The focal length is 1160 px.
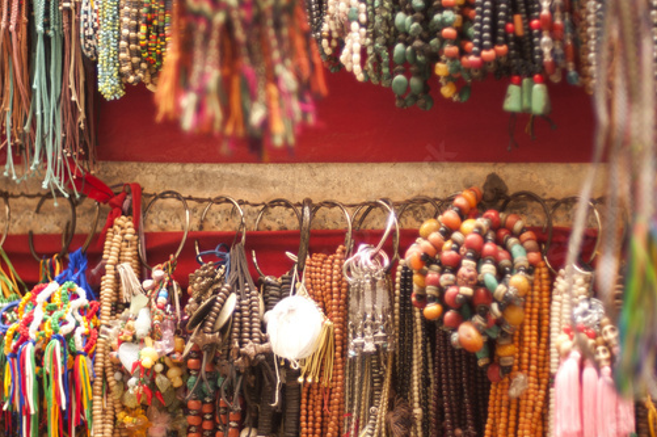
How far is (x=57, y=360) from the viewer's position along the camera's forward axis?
2934 millimetres

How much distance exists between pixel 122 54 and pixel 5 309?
0.75 meters

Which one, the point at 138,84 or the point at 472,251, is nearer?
the point at 472,251

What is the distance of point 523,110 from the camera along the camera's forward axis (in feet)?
9.14

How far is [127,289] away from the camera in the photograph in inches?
119

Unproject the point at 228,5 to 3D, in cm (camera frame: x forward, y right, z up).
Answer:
(160, -14, 29)

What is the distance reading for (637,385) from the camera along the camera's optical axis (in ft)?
4.97

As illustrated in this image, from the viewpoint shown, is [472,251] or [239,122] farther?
[472,251]

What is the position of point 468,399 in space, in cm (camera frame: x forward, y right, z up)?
(286, 34, -44)

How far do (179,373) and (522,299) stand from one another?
87 centimetres

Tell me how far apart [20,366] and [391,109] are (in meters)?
1.19

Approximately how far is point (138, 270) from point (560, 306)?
1107 millimetres

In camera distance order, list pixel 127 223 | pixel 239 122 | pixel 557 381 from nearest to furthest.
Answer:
1. pixel 239 122
2. pixel 557 381
3. pixel 127 223

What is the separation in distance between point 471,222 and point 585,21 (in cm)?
51

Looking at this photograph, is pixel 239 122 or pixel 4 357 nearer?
pixel 239 122

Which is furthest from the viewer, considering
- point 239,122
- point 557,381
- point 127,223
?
point 127,223

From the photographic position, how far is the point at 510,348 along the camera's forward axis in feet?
9.00

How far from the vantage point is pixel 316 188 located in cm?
315

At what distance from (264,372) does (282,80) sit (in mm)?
1438

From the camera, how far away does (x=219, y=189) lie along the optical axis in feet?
10.5

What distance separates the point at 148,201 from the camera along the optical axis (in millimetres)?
3211

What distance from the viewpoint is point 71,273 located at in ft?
10.2

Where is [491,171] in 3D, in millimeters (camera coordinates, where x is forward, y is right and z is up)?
(3067, 419, 122)
